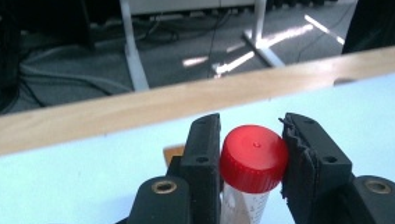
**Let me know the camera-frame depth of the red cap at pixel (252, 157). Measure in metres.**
0.088 metres.

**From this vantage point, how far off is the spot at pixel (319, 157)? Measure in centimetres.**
That's 7.2 centimetres.

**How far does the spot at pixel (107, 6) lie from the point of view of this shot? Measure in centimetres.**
The depth is 200.9 centimetres.

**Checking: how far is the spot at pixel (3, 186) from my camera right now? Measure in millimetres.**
Looks like 279 millimetres.

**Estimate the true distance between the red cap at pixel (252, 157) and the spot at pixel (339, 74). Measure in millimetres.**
The distance is about 440 millimetres.

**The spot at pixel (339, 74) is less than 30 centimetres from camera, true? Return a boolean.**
False

